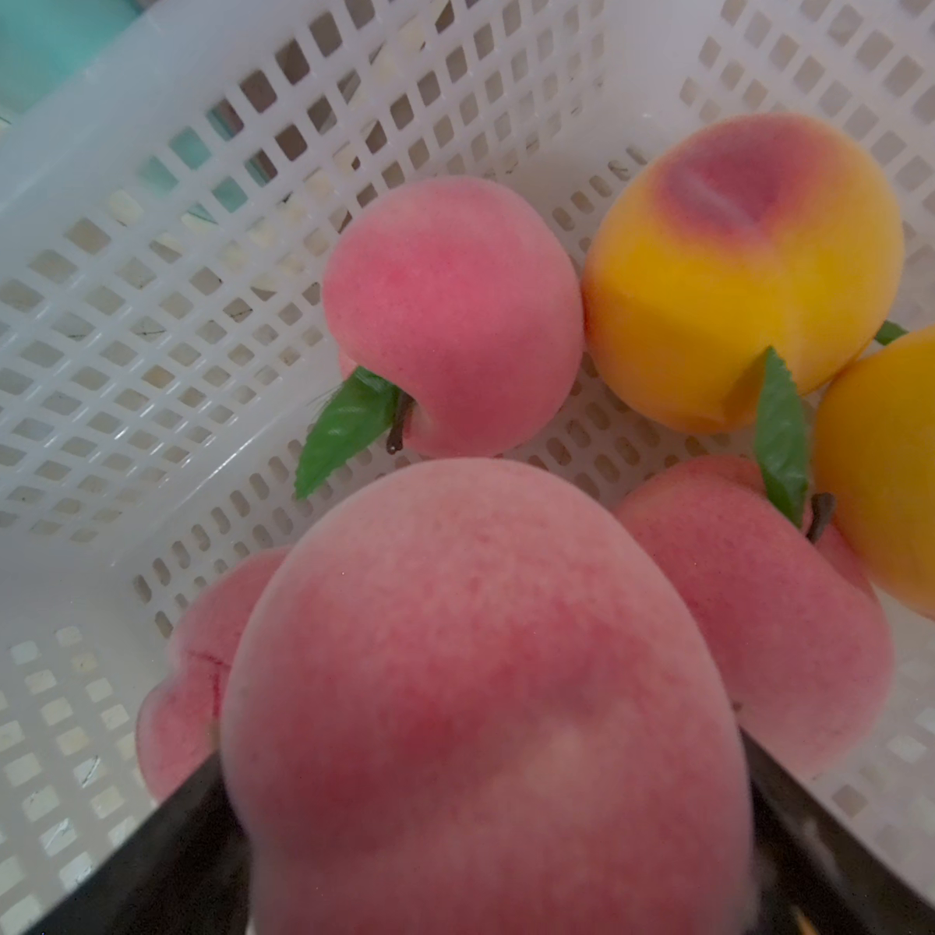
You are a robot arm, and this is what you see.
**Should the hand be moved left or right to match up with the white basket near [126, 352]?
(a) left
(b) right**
a

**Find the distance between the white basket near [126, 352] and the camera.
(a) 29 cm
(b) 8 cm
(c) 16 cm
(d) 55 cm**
c

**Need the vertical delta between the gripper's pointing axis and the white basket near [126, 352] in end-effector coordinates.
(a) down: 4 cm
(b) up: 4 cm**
b

